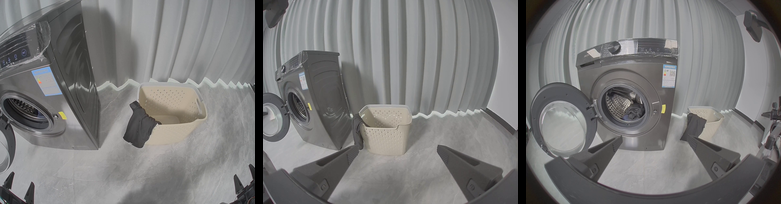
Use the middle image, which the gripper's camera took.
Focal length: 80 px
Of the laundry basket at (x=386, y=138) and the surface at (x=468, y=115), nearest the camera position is the laundry basket at (x=386, y=138).
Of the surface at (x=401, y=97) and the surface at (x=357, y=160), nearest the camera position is the surface at (x=357, y=160).
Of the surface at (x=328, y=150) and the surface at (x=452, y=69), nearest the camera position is the surface at (x=328, y=150).
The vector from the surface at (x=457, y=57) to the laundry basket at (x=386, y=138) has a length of 114.9 cm.
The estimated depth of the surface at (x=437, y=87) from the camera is 96.7 cm.
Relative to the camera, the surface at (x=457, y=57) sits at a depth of 75.3 cm.
